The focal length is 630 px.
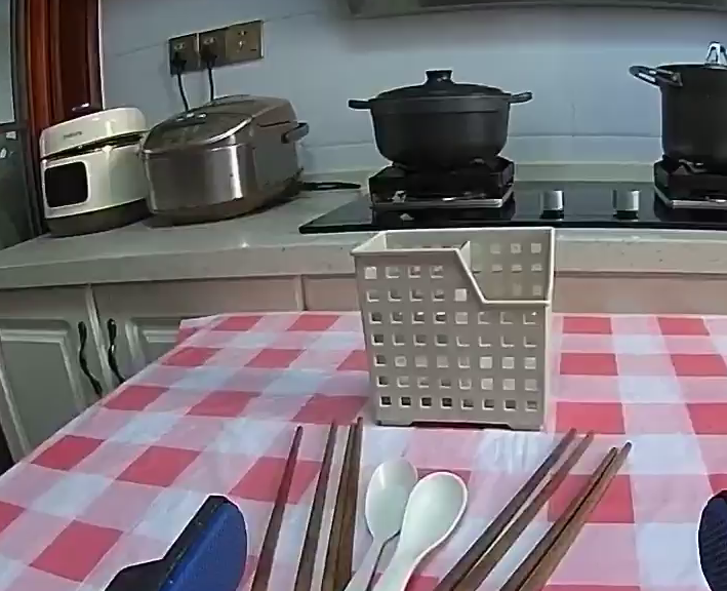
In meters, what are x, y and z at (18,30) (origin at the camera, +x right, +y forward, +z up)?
(-0.918, 1.365, 0.684)

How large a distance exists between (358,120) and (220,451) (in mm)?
1002

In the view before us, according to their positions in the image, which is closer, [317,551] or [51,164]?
[317,551]

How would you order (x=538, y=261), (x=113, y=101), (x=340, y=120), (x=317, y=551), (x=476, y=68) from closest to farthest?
1. (x=317, y=551)
2. (x=538, y=261)
3. (x=476, y=68)
4. (x=340, y=120)
5. (x=113, y=101)

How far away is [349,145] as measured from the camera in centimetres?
138.3

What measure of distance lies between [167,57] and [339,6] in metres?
0.464

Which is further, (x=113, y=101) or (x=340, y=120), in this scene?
(x=113, y=101)

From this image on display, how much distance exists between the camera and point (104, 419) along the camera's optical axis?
1.942 ft

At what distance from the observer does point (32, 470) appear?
50.2 centimetres

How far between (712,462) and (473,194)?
25.20 inches

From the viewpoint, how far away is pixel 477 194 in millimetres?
961

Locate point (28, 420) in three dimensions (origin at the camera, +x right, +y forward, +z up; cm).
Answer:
(-68.4, 113.0, -23.2)

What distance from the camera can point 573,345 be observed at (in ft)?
2.114

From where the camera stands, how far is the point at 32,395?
1102mm

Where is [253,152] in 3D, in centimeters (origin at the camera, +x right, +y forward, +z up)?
(-20.2, 111.5, 25.7)

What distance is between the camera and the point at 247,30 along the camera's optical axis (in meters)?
1.370

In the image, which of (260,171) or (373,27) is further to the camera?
(373,27)

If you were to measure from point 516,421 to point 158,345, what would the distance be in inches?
25.85

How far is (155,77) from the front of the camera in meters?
1.481

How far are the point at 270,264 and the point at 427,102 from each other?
345 millimetres

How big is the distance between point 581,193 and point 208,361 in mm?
652

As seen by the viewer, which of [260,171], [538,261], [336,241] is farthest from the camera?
[260,171]

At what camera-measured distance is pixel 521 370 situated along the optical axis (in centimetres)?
46.5
